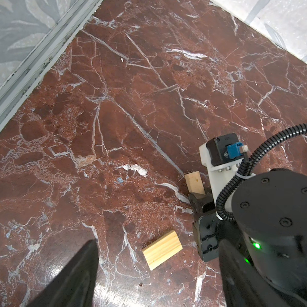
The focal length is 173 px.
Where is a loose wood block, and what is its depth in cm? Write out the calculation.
Location: (162, 249)
Edges: (146, 260), (178, 238)
Size in pixels = sqrt((178 - 146)**2 + (260 - 238)**2) = 39 px
Real size ~ 6.1 cm
Distance from the camera = focal length * real size / size in pixels = 173 * 6.1 / 39 = 27.1 cm
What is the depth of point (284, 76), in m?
0.459
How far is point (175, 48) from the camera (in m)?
0.395
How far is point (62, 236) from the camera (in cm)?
26.1
